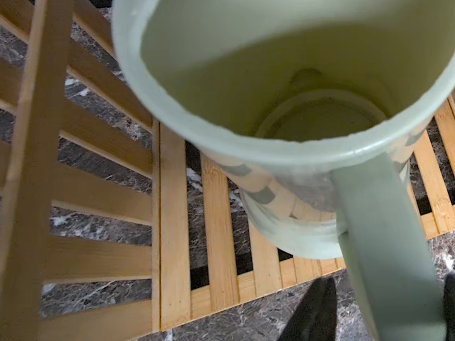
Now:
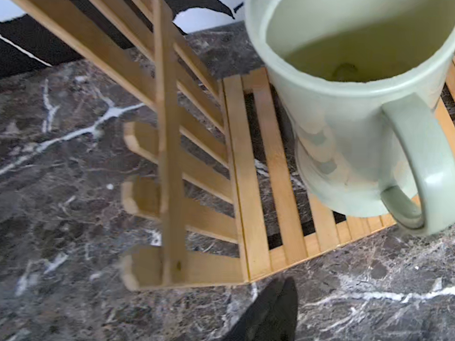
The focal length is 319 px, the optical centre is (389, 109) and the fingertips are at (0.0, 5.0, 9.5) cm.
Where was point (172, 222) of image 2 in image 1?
[8, 291]
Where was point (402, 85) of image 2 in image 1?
[361, 151]
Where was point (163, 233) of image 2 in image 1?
out of view
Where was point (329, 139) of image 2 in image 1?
[256, 171]
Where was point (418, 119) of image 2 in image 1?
[379, 199]
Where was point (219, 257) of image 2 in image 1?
[112, 309]
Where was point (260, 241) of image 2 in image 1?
[181, 278]
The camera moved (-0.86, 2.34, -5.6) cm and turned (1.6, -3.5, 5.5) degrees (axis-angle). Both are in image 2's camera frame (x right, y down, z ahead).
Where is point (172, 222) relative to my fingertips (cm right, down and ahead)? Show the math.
Same point in image 1: (8, 291)
Lens distortion: small
Corrected for the turn = (8, 291) rotated by (-1.6, 3.5, -5.5) degrees = (64, 324)
Parallax in x = 64 - 172 = -108 px
Pixels from centre = 64 - 389 = -325 px
Depth = (focal length × move right - pixels from centre × move ahead) / parallax = (319 × (-0.86) - (-325) × (-5.6)) / (-108) = (-274.34 - 1820) / (-108) = -2094.34 / (-108) = 19.4 cm
Right of the camera ≈ -13.2 cm
Down from the camera ≈ 6.4 cm
From the fingertips = (right, down, depth) - fingertips = (-13.2, 6.4, 19.4) - (0.0, 5.0, 9.5) = (-13.2, 1.4, 9.9) cm
Between the fingers? no
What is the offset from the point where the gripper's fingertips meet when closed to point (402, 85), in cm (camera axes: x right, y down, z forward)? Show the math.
Same point in image 1: (361, 151)
Lens distortion: small
Corrected for the turn = (361, 151) rotated by (-1.6, 3.5, -5.5) degrees = (385, 162)
Parallax in y = 162 - 85 = 77 px
Pixels from centre = 162 - 109 = 53 px
Depth = (focal length × move down - pixels from centre × move ahead) / parallax = (319 × 2.34 - 53 × (-5.6)) / 77 = (746.46 - (-296.8)) / 77 = 1043.26 / 77 = 13.5 cm
Right of the camera = (x - centre x) × depth / focal length = (402 - 389) × 13.5 / 319 = 0.6 cm
Down from the camera = (y - centre y) × depth / focal length = (85 - 109) × 13.5 / 319 = -1.0 cm
From the fingertips = (right, down, depth) - fingertips = (0.6, -1.0, 13.5) - (0.0, 5.0, 9.5) = (0.6, -6.0, 4.0) cm
Between the fingers? no
